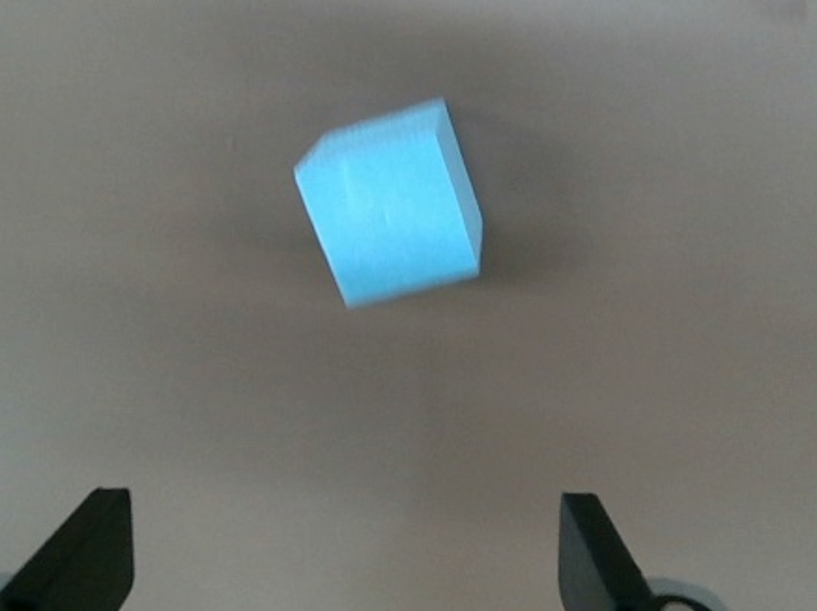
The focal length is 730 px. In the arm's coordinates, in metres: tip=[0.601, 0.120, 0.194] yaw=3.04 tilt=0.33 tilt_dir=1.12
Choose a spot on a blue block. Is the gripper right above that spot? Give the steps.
Blue block: pixel (389, 227)
Spot straight below the gripper: (408, 251)
Error right in the image ≈ -0.007 m
Error up in the image ≈ 0.010 m
Image right, in the arm's axes = (cos(yaw), sin(yaw)) = (cos(3.04), sin(3.04)) = (-0.995, 0.101)
Image up, in the arm's axes = (-sin(yaw), cos(yaw)) = (-0.101, -0.995)
Move = error right · image right + error up · image up = -0.007 · (-0.995, 0.101) + 0.010 · (-0.101, -0.995) = (0.006, -0.011) m
New position = tip + move = (0.601, 0.120) + (0.006, -0.011) = (0.607, 0.109) m
Length of the move = √(0.006² + (-0.011)²) = 0.013 m
Lined up (within 0.02 m)? 0.013 < 0.02, so yes
